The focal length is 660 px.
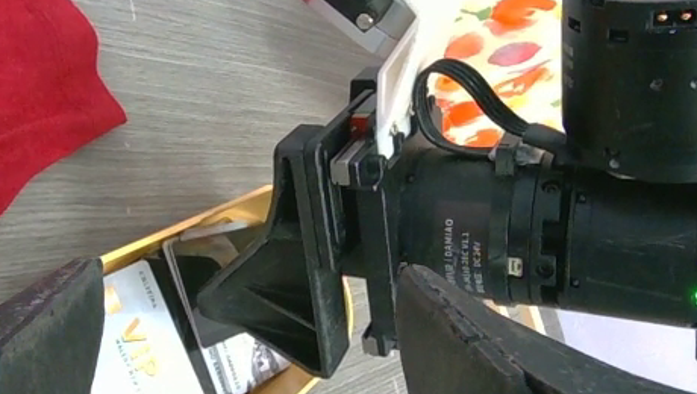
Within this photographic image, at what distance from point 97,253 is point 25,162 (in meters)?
0.056

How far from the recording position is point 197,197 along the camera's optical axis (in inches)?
14.22

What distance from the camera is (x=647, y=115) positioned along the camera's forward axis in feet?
0.604

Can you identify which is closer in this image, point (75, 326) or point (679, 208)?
point (75, 326)

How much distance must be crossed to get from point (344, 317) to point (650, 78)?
13.8cm

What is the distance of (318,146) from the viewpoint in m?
0.219

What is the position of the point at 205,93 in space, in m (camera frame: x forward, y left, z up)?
(0.392, 0.088, 0.063)

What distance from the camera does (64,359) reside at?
112 mm

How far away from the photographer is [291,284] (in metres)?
0.263

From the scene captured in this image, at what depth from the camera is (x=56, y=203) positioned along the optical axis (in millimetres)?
284

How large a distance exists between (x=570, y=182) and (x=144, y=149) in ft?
0.705

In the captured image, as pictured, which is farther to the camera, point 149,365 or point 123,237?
point 123,237

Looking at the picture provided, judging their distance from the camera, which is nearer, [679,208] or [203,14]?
[679,208]

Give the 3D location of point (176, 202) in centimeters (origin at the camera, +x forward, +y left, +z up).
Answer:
(34.7, 9.4, -0.3)

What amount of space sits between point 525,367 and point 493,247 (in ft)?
0.466

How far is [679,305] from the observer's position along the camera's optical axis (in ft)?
0.699

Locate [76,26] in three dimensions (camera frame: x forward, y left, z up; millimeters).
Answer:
(306, 133, 84)

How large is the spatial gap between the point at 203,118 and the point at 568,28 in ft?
0.804

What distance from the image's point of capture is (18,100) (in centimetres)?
27.7

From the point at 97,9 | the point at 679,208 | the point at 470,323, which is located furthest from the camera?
the point at 97,9

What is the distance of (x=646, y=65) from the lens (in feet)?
0.582

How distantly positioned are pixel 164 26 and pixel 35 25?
0.095m

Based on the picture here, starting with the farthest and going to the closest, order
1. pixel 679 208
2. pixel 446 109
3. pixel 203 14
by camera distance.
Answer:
1. pixel 446 109
2. pixel 203 14
3. pixel 679 208
